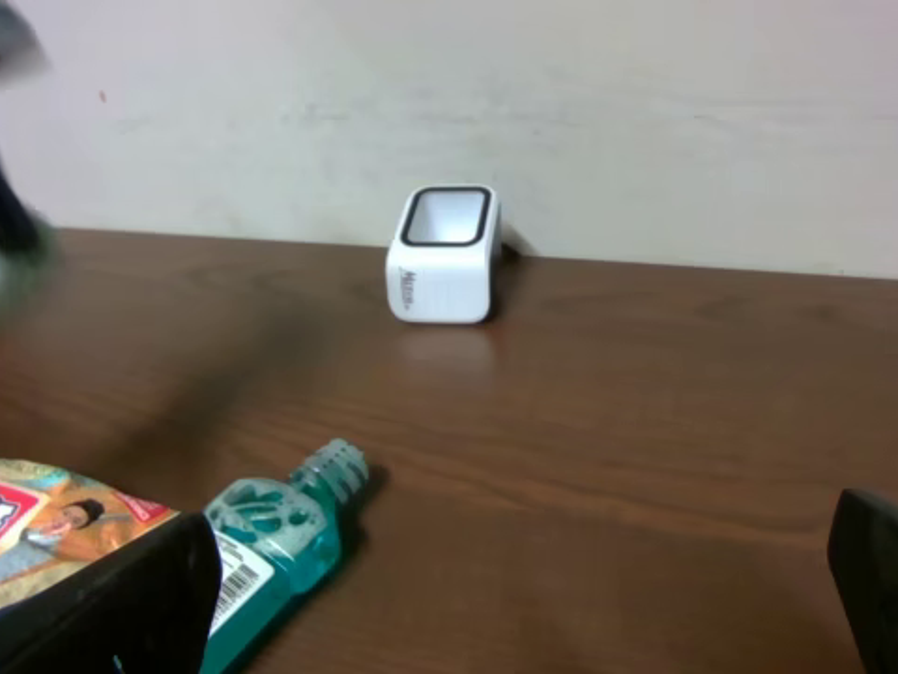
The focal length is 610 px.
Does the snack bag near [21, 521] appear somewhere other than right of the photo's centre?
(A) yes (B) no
(A) yes
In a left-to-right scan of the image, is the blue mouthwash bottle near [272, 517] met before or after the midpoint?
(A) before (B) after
(A) before
